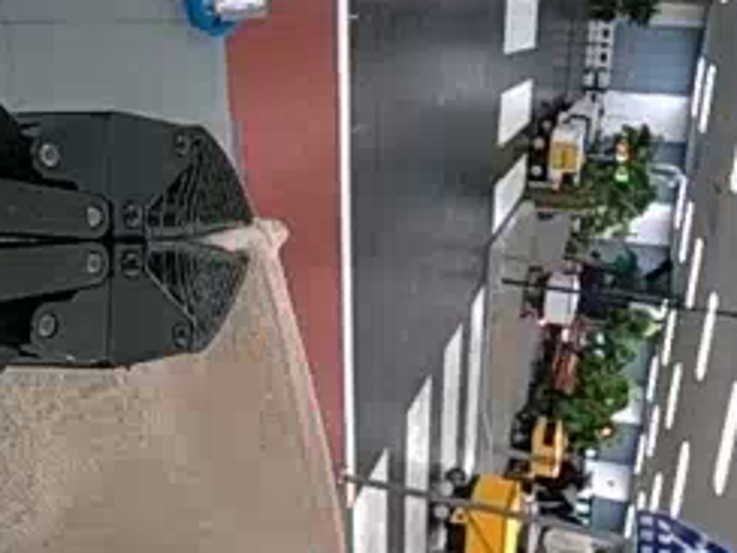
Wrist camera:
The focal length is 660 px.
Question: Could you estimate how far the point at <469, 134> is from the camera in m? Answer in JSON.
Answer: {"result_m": 5.25}

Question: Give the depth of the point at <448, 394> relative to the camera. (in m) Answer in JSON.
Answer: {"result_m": 5.75}

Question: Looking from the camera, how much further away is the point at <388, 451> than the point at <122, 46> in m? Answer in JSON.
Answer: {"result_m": 2.65}

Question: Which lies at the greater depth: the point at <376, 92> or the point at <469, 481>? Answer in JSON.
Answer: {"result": "point at <469, 481>"}

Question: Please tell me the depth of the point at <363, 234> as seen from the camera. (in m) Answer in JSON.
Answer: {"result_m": 3.46}

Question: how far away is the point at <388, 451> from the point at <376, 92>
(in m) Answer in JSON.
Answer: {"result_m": 2.33}

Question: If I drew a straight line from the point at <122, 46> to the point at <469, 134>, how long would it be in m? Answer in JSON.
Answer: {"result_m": 3.85}

